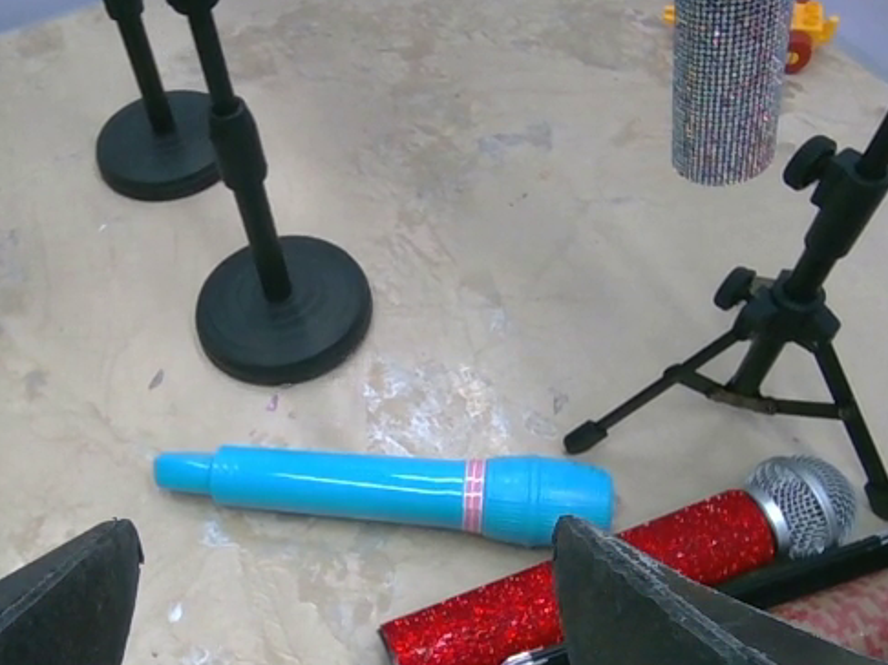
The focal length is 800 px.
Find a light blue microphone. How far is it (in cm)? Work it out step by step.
Location: (501, 497)
Opposite edges: (172, 453), (610, 511)
Span in pixels = sqrt((610 - 172)^2 + (511 - 453)^2) = 442 px
Physical span: about 22.4 cm
Distance from the camera = focal length * physical span / span in pixels = 800 * 22.4 / 442 = 40.5 cm
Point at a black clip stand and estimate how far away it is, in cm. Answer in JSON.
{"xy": [786, 318], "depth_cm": 35.8}
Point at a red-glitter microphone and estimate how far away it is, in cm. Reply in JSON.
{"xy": [775, 519], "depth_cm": 36.0}
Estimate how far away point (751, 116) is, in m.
0.296
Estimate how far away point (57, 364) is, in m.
0.494
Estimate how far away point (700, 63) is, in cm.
28.9
